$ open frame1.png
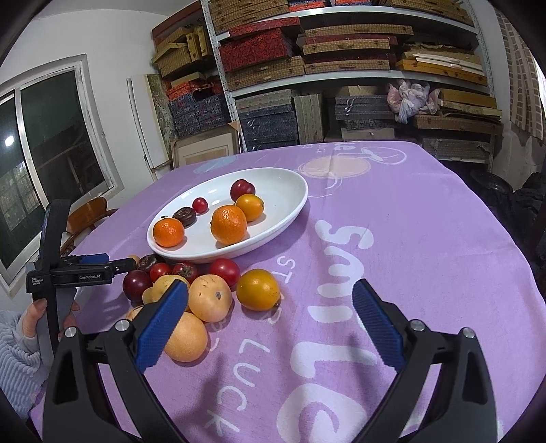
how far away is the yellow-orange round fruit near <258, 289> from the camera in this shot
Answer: 16.7 cm
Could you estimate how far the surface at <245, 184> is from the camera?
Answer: 32.9 cm
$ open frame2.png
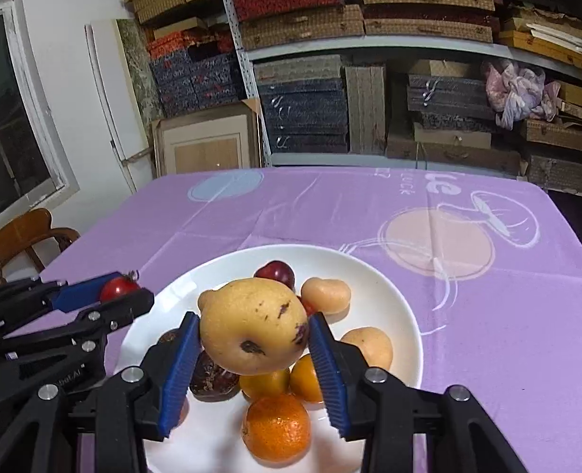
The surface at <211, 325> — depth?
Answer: 10.6 cm
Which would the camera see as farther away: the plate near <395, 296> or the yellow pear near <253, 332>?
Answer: the plate
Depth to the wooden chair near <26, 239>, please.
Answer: 72.3 cm
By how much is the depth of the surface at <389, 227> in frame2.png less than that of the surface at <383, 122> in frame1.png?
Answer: 65.3 cm
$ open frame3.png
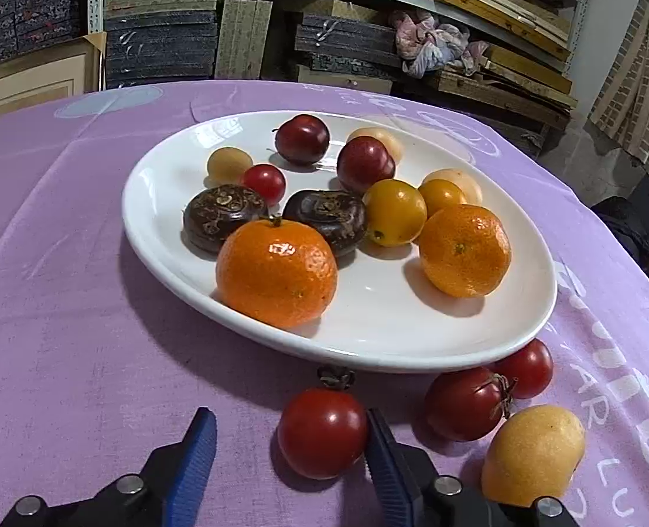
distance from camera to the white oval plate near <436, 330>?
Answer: 16.6 cm
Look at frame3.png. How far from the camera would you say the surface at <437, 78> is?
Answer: 114.0 cm
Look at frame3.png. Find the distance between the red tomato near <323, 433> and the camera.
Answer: 9.9 cm
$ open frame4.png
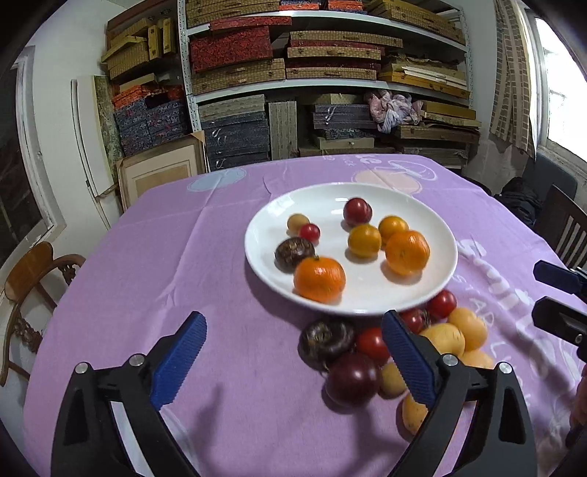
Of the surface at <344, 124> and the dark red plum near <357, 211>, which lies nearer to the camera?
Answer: the dark red plum near <357, 211>
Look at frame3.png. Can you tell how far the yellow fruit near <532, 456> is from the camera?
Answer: 8.9 cm
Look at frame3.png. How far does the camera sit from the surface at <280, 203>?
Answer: 22.4 cm
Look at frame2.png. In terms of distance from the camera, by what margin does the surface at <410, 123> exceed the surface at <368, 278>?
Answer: 88.7 cm
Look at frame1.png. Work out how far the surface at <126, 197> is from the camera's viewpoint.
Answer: 127.4 cm
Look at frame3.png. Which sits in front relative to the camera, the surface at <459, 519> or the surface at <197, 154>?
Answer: the surface at <459, 519>
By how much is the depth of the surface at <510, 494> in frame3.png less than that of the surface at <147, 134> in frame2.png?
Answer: 135.6 cm
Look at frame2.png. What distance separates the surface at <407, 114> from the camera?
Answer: 114.6 cm
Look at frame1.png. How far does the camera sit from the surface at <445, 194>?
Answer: 26.4 cm
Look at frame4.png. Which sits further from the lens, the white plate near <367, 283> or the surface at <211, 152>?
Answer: the surface at <211, 152>
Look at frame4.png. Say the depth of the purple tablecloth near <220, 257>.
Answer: 29.2 cm
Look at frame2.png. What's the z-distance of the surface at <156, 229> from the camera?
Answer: 47.9 cm
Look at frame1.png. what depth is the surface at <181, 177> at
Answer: 66.1 cm
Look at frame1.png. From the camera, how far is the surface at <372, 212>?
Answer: 27.1 cm
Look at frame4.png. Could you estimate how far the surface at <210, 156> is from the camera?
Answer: 123.8 cm
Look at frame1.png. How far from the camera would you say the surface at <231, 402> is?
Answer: 11.2 cm
